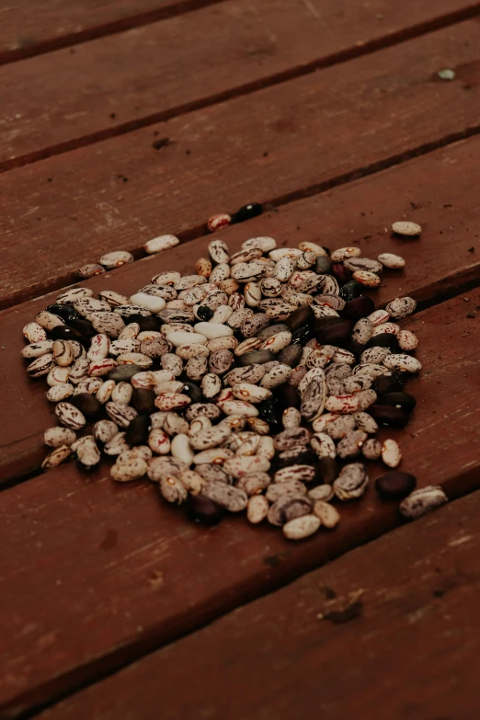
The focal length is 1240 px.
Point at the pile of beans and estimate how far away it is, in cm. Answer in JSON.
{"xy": [239, 384], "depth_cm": 57.5}
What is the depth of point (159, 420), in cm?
56.1
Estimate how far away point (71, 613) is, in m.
0.496
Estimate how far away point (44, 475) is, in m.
0.547
